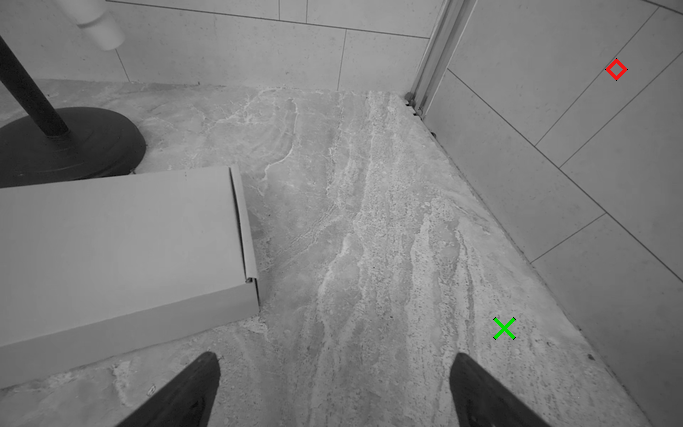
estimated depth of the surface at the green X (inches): 7.7
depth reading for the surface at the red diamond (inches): 8.7
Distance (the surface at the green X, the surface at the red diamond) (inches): 9.7
